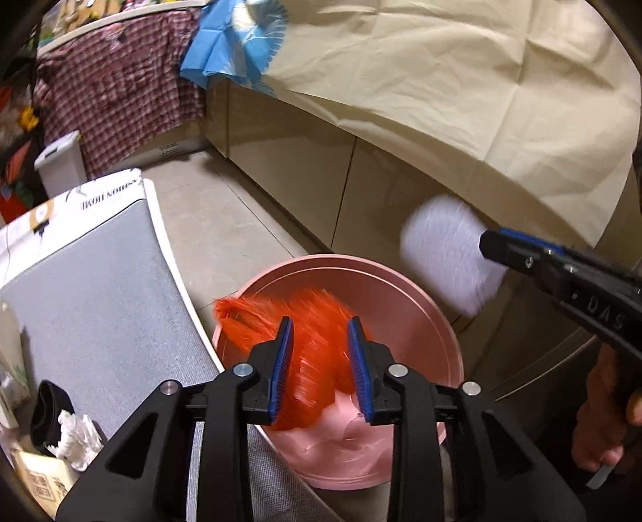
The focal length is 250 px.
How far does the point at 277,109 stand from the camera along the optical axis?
50.3 centimetres

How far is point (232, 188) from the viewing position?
2.882 ft

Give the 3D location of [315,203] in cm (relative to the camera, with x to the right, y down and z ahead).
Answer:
(-1.4, -12.8, 53.9)

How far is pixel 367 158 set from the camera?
36.9 cm

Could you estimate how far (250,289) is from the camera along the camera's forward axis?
0.248 m

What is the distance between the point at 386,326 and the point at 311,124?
0.393 metres

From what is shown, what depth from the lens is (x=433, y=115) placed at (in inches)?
7.87

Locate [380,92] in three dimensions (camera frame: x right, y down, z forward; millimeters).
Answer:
(70, -200, 237)

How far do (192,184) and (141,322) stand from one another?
0.894 meters

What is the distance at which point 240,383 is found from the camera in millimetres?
69

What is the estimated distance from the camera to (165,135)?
0.902 m

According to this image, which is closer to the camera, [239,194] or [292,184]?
[292,184]

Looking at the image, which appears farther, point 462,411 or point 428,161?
point 428,161

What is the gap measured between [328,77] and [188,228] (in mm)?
623

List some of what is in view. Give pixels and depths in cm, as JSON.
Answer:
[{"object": "pink basin", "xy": [437, 321], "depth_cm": 25.6}]

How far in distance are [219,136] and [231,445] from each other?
1040mm

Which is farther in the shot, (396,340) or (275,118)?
(275,118)

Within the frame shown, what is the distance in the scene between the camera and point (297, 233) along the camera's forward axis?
74.4 cm
